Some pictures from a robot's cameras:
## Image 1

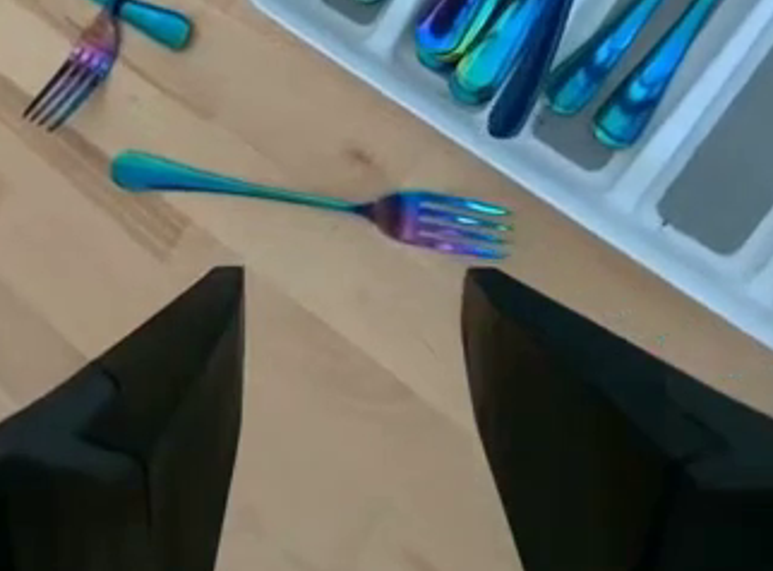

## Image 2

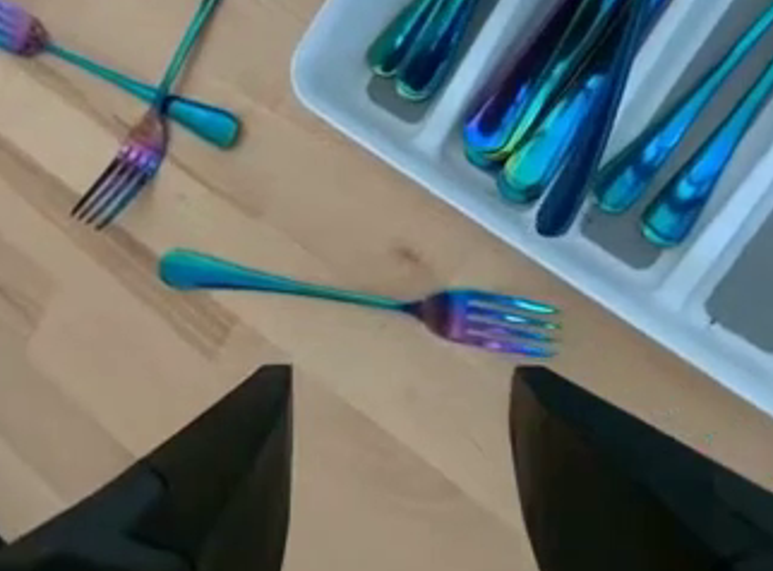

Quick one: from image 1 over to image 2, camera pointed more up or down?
up

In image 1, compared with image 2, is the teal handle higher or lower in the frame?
higher

